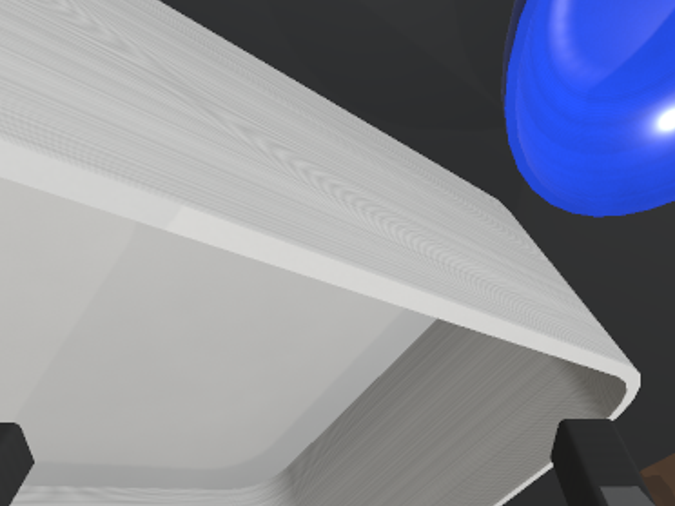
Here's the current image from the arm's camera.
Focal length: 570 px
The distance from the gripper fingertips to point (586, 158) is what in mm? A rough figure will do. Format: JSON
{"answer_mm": 143}

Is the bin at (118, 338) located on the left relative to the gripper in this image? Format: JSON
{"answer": true}

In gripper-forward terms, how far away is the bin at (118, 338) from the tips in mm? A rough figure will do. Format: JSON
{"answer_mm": 84}

